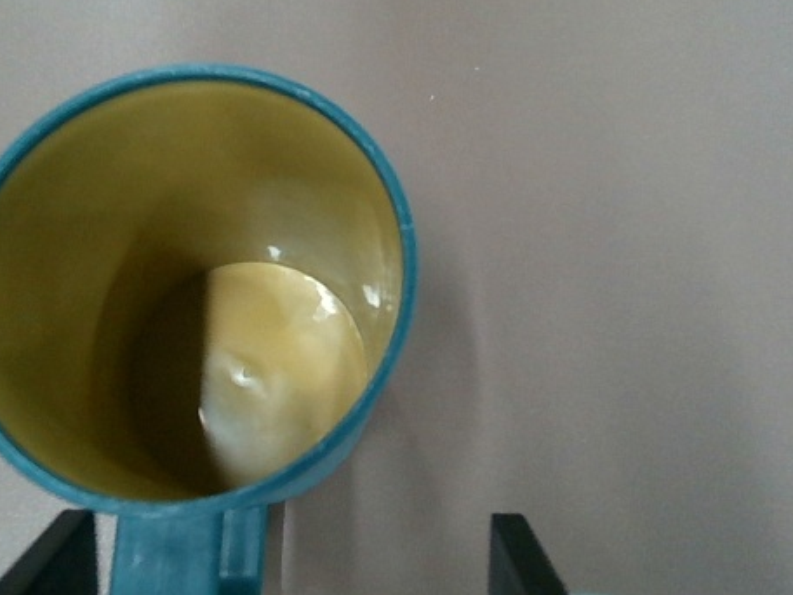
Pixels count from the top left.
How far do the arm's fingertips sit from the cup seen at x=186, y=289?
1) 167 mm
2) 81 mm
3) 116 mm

2) 81 mm

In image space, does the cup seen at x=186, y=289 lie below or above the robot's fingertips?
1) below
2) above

2) above

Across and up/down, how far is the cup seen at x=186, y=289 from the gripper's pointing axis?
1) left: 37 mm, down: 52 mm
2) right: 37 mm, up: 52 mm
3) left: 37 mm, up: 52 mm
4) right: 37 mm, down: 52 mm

3) left: 37 mm, up: 52 mm

